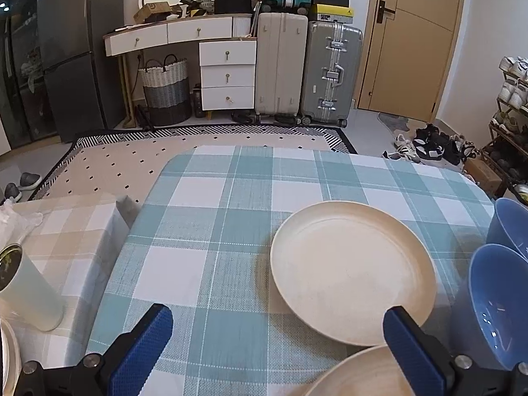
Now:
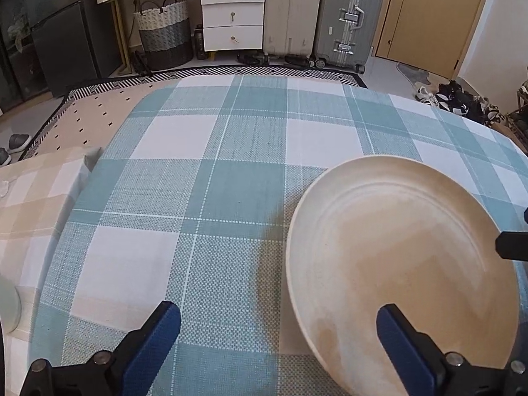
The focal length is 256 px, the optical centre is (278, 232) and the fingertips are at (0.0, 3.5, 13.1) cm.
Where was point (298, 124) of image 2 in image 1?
[280, 183]
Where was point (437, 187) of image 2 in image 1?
[372, 218]
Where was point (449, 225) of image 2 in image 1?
[381, 241]
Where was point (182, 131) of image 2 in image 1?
[202, 188]
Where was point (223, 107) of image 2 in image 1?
[229, 172]
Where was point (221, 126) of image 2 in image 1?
[229, 186]
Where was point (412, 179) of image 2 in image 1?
[354, 214]
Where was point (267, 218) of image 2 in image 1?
[260, 242]
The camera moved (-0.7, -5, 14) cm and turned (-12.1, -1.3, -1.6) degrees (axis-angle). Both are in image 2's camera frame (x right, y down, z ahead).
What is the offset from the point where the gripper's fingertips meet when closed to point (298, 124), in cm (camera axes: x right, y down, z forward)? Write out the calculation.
In image 1: (280, 183)
Lens distortion: too large to triangulate
Depth ≈ 28.6 cm
Right of the camera ≈ 2.5 cm
Down from the camera ≈ -13.0 cm
From the fingertips = (right, down, depth) - fingertips = (2.5, -13.0, 28.6) - (0.0, 3.5, 13.1) = (2.5, -16.5, 15.5) cm
Would the fingertips close on that exact spot? no
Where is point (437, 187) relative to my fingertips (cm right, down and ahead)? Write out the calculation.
In image 1: (372, 218)
Lens distortion: too large to triangulate
Depth ≈ 22.2 cm
Right of the camera ≈ 16.4 cm
Down from the camera ≈ -4.6 cm
From the fingertips = (right, down, depth) - fingertips = (16.4, -4.6, 22.2) - (0.0, 3.5, 13.1) = (16.4, -8.1, 9.1) cm
Would the fingertips close on that exact spot? no
